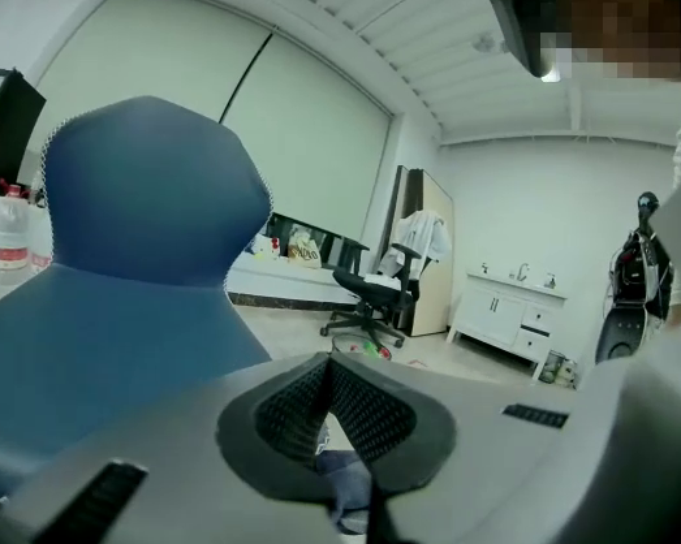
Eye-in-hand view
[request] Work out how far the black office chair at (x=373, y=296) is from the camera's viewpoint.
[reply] 1226mm
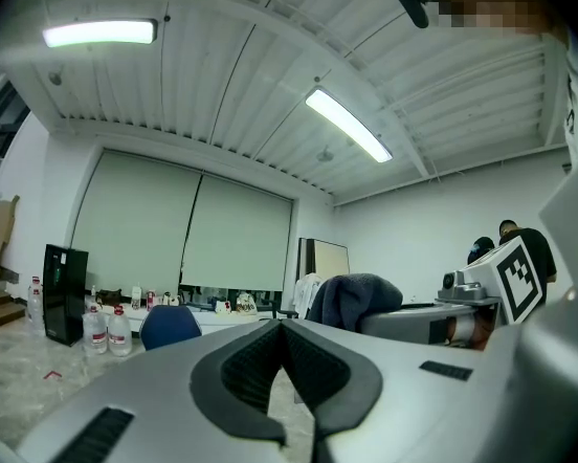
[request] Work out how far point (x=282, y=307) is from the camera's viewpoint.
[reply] 2690mm
